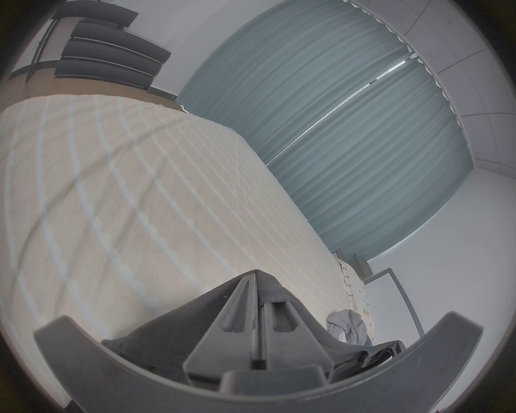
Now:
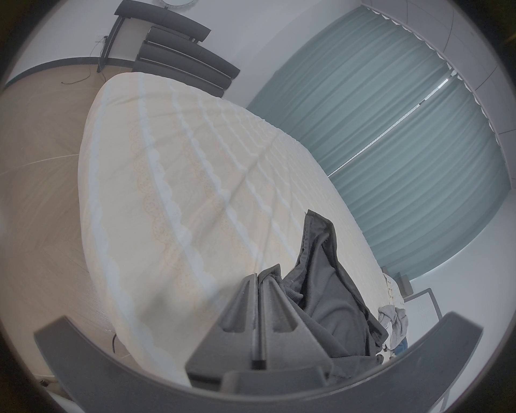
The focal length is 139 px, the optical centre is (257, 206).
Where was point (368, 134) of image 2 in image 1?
[311, 114]
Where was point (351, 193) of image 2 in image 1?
[296, 179]
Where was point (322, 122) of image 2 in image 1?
[260, 103]
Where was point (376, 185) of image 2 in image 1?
[322, 169]
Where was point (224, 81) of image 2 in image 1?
[153, 67]
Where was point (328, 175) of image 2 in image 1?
[268, 162]
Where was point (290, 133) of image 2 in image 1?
[226, 118]
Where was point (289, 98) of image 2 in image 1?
[226, 79]
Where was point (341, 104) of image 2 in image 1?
[282, 83]
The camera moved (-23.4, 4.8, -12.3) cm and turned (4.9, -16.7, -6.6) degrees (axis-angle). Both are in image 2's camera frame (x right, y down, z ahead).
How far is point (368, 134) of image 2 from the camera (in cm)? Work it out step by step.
In image 1: (311, 114)
Lens distortion: too large to triangulate
Depth by eye ≈ 113.6 cm
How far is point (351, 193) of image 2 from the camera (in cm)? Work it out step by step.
In image 1: (296, 179)
Lens distortion: too large to triangulate
Depth by eye ≈ 136.7 cm
